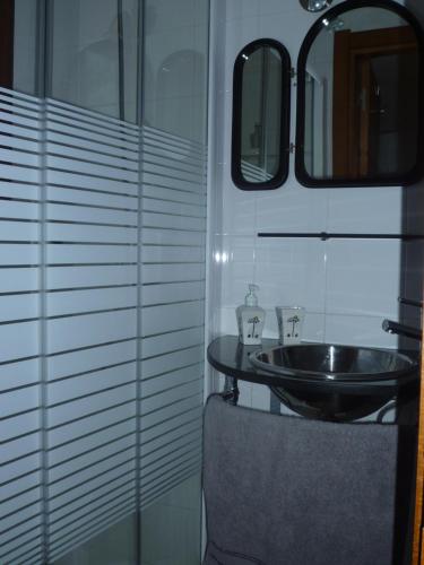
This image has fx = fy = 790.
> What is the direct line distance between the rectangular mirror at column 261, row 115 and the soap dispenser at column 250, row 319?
about 2.0 ft
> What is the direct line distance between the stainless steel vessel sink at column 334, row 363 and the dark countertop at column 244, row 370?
about 1.1 ft
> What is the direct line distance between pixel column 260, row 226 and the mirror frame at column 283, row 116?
about 1.1 ft
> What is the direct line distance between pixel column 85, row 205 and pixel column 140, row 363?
about 1.5 ft
